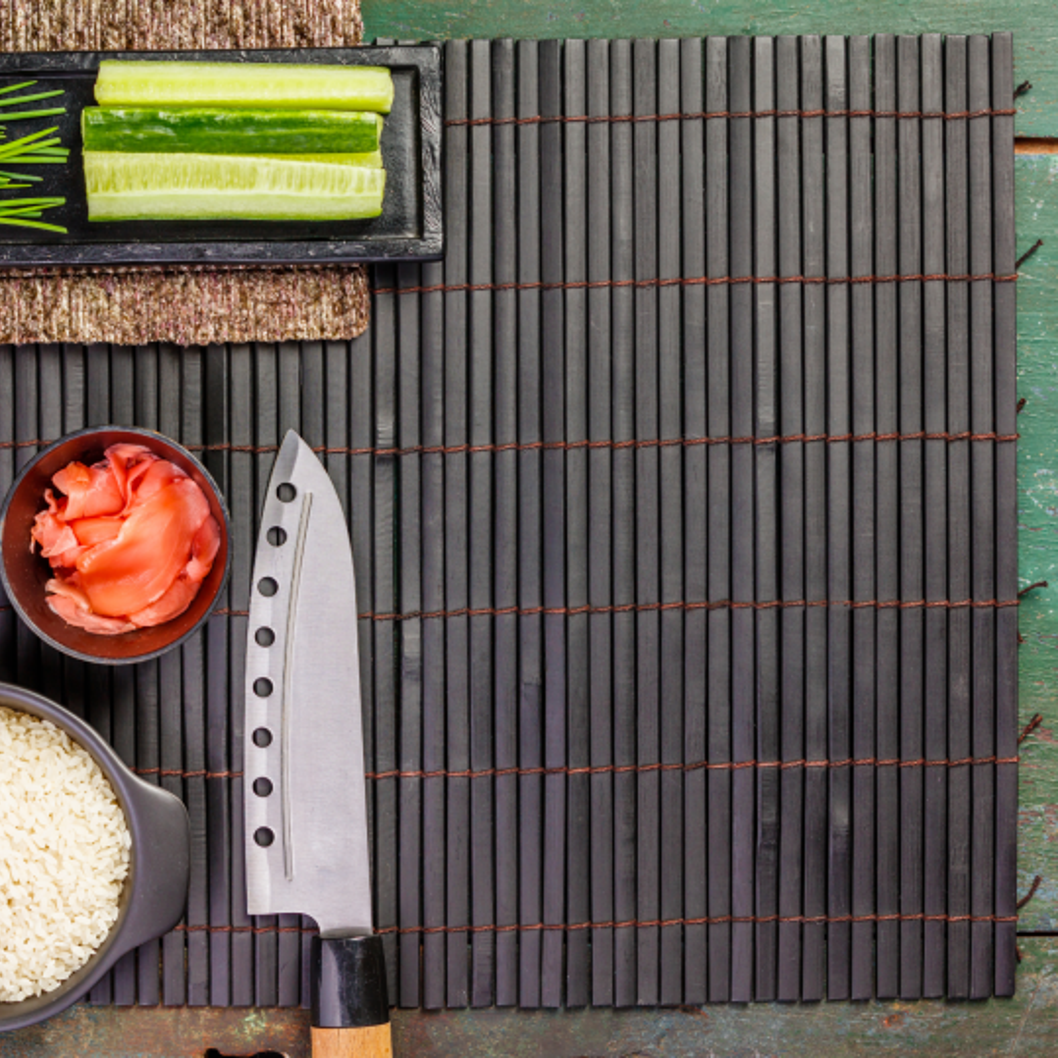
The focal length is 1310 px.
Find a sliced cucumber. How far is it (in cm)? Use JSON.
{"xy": [230, 130], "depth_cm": 44.3}
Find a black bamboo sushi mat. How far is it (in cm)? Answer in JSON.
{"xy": [550, 546], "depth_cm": 46.7}
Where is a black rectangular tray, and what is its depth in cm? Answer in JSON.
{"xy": [69, 183], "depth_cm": 45.5}
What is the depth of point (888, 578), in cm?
46.9
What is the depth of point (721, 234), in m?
0.464
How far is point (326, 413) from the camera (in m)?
0.465
